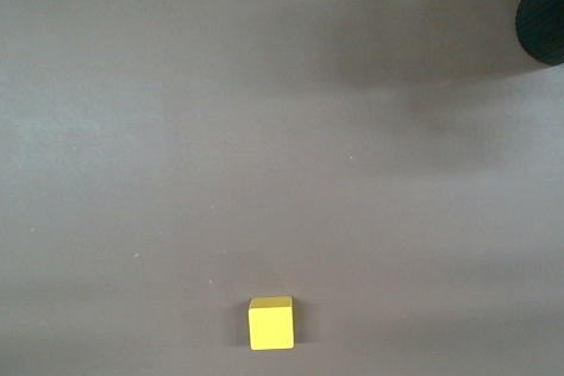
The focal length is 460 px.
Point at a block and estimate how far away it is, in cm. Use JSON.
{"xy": [271, 324], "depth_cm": 51.5}
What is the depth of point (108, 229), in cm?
55.6
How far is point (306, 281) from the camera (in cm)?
56.0
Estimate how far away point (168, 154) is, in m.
0.538
